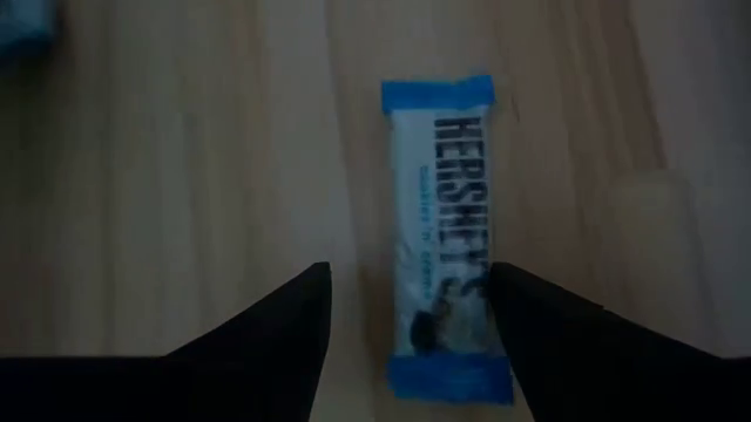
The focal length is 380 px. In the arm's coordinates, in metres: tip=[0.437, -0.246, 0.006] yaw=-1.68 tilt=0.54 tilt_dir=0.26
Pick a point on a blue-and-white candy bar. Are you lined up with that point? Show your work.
Blue-and-white candy bar: pixel (446, 236)
Going straight down, the gripper lands at: (414, 278)
Gap right in the image ≈ 0.009 m
Gap up in the image ≈ 0.011 m
Image right, in the arm's axes = (cos(yaw), sin(yaw)) = (cos(-1.68), sin(-1.68)) = (-0.109, -0.994)
Image up, in the arm's axes = (-sin(yaw), cos(yaw)) = (0.994, -0.109)
Move = gap right * image right + gap up * image up = 0.009 * (-0.109, -0.994) + 0.011 * (0.994, -0.109) = (0.010, -0.010) m
New position = tip + move = (0.437, -0.246) + (0.010, -0.010) = (0.447, -0.256) m
Distance to move = sqrt(0.010^2 + (-0.010)^2) = 0.014 m
Lined up (within 0.02 m)? 0.014 < 0.02, so yes
